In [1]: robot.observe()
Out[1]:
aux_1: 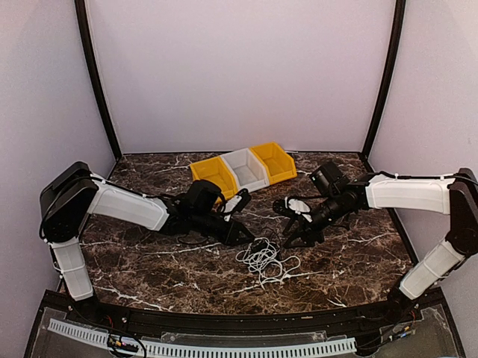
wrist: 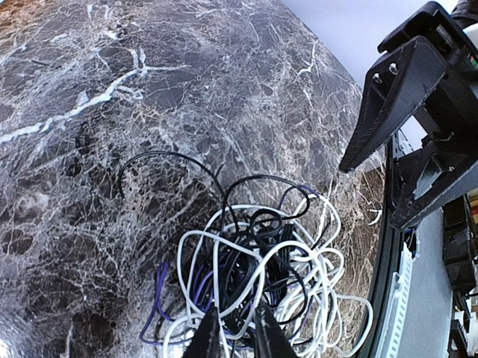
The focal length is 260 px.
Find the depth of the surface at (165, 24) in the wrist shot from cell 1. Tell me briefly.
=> Close to 22.0 cm.
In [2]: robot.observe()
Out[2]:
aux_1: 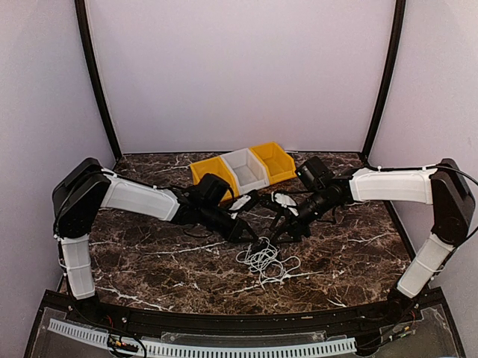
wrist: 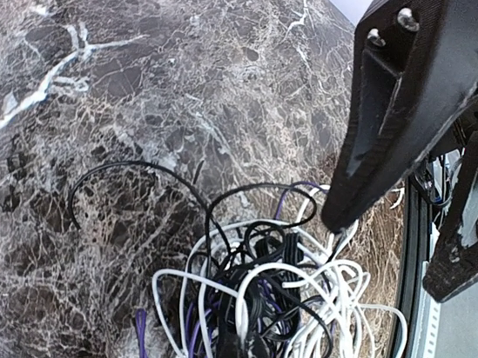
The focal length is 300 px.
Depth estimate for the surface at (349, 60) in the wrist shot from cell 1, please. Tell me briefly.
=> It's about 50.7 cm away.
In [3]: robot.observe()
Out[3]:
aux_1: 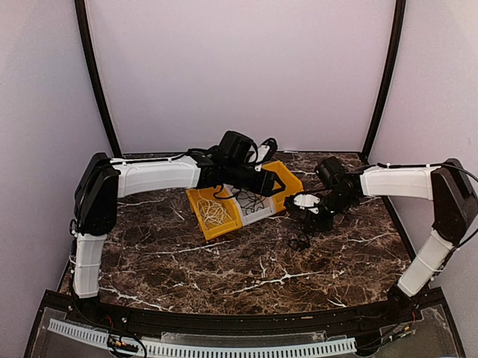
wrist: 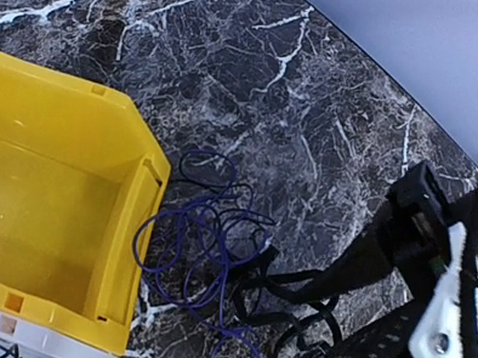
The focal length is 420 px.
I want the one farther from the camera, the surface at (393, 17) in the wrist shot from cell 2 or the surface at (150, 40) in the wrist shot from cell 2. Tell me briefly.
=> I think the surface at (150, 40) in the wrist shot from cell 2.
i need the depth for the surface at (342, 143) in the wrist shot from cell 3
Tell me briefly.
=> Roughly 38.2 cm.
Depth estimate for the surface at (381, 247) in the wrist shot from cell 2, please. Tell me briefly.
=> I'd say 25.8 cm.
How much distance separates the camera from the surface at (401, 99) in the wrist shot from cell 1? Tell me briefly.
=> 9.6 cm or so.
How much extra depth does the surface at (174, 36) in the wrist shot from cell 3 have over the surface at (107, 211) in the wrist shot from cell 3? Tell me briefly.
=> The surface at (174, 36) in the wrist shot from cell 3 is farther by 9.7 cm.
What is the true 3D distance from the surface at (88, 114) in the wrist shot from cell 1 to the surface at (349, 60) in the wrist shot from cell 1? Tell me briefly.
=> Best guess: 56.2 cm.
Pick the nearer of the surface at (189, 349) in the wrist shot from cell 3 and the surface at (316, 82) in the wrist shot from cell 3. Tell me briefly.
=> Going with the surface at (189, 349) in the wrist shot from cell 3.
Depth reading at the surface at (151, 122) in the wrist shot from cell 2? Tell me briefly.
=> Its depth is about 16.6 cm.
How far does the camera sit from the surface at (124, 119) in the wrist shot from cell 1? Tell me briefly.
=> It's 16.6 cm away.
